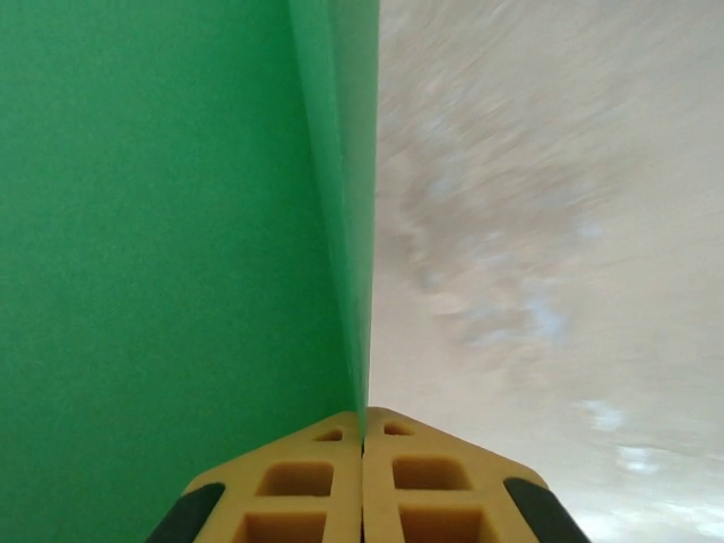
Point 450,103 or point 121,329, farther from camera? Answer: Point 450,103 is deeper.
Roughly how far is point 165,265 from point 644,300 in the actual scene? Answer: approx 18 cm
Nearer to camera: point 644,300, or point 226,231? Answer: Going with point 226,231.
